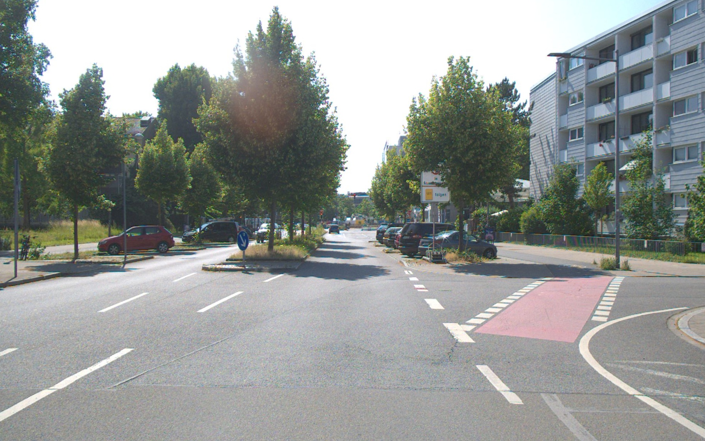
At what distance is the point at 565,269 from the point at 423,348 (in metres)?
15.1

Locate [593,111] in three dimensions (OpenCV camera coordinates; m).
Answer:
(17.77, -7.67, 45.84)

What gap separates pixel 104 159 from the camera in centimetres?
2485

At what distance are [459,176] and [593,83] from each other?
25713mm

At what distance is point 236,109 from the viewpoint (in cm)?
2543

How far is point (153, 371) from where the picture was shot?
6.44m

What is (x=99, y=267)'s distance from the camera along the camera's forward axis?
22923 millimetres

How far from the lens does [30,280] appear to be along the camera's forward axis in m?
17.2

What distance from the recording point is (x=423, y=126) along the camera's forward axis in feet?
82.7

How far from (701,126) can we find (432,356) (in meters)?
34.0

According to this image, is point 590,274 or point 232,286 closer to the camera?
point 232,286

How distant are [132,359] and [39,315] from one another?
4100 millimetres

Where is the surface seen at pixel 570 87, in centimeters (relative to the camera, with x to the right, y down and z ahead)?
(1709, -996, 4871)

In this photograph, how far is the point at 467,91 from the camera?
25677 millimetres

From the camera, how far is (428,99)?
25.9 meters

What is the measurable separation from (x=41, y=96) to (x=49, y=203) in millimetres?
23399

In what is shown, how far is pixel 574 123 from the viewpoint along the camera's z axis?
47.7m

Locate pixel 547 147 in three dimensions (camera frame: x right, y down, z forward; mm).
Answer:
(18019, -6476, 57430)

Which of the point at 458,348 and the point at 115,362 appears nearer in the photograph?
the point at 115,362

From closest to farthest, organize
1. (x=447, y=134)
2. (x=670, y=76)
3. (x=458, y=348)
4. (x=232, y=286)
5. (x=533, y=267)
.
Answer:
(x=458, y=348), (x=232, y=286), (x=533, y=267), (x=447, y=134), (x=670, y=76)

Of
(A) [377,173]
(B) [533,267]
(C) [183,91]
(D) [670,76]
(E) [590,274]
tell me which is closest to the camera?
(E) [590,274]

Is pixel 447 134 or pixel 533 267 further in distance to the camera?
pixel 447 134

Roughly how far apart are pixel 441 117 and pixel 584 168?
26136mm
